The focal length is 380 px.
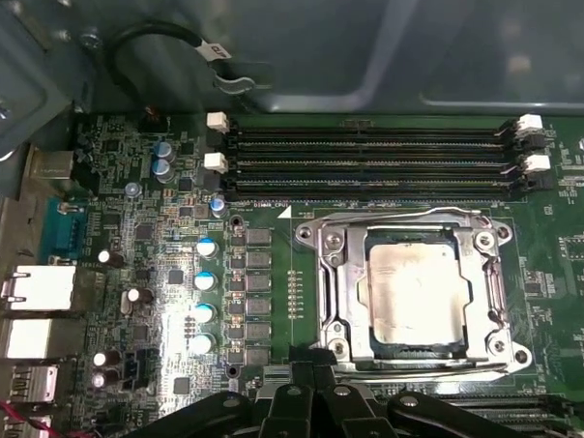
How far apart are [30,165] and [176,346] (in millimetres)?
98

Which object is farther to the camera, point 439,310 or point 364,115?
point 364,115

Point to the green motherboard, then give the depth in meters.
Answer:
(271, 302), 0.173 meters

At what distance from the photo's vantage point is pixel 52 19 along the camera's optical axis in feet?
0.412

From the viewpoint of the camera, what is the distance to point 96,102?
0.603ft

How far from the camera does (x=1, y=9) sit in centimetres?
10.5

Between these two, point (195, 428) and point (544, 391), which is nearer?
point (195, 428)

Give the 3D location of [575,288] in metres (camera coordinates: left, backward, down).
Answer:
(-0.133, -0.179, 0.033)

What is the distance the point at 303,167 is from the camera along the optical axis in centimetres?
18.7

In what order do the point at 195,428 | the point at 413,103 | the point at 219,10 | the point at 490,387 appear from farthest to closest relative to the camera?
1. the point at 413,103
2. the point at 490,387
3. the point at 219,10
4. the point at 195,428

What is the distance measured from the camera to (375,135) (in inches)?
7.58

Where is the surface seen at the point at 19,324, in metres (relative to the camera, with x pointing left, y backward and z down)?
(0.101, -0.140, 0.039)

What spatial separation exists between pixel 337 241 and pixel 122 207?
104 mm

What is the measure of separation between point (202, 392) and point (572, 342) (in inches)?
6.56

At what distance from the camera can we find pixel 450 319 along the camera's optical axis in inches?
6.55

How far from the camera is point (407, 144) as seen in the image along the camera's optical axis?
7.56 inches

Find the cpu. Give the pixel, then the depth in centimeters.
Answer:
(412, 293), 16.8 centimeters

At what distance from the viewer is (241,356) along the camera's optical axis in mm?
166

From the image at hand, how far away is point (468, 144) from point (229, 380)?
0.525 feet
